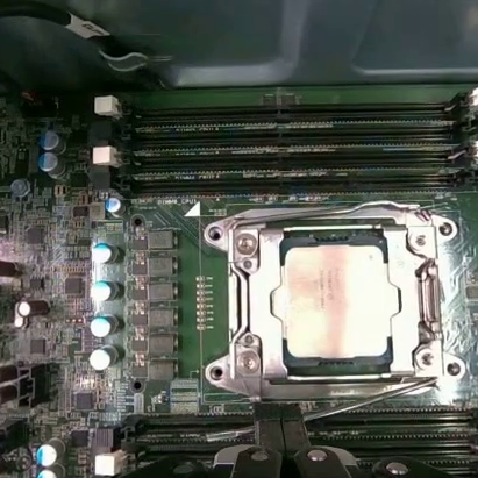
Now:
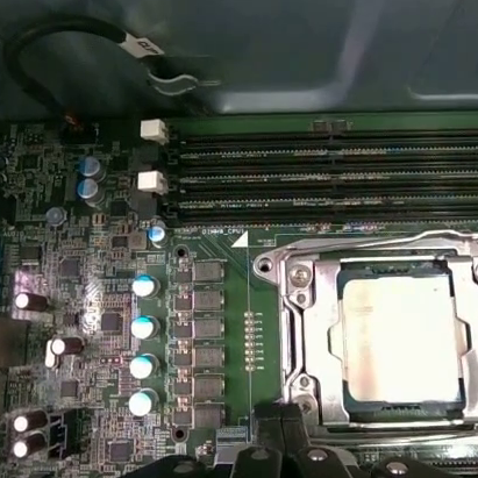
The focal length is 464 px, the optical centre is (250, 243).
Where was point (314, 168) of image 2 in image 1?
[263, 141]
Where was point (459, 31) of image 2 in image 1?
[391, 13]
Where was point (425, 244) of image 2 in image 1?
[365, 214]
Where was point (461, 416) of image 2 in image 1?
[388, 371]
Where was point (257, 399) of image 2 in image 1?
[207, 355]
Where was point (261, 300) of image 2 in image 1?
[211, 266]
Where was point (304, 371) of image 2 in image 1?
[248, 330]
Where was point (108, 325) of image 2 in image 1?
[72, 288]
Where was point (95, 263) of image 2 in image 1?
[59, 231]
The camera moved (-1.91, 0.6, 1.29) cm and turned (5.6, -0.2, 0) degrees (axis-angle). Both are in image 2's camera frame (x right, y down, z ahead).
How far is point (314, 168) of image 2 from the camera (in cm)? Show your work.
In image 1: (263, 141)
Lens distortion: small
With the camera's turn undone = (263, 141) rotated by (-5.6, 0.2, 0) degrees = (264, 188)
Shift in x = 264 - 314 = -50 px
Pixels from centre = 264 - 250 = 14 px
Depth = (focal length * move right - pixels from centre * move ahead) / shift = (464 * (-1.91) - 14 * 1.29) / (-50) = (-886.24 - 18.06) / (-50) = -904.3 / (-50) = 18.1 cm
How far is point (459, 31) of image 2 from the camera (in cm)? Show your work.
In image 1: (391, 13)
Lens distortion: small
With the camera's turn undone = (391, 13) rotated by (-5.6, 0.2, 0) degrees = (387, 67)
Shift in x = 387 - 459 = -72 px
Pixels from centre = 387 - 250 = 137 px
Depth = (focal length * move right - pixels from centre * move ahead) / shift = (464 * (-1.91) - 137 * 1.29) / (-72) = (-886.24 - 176.73) / (-72) = -1062.97 / (-72) = 14.8 cm
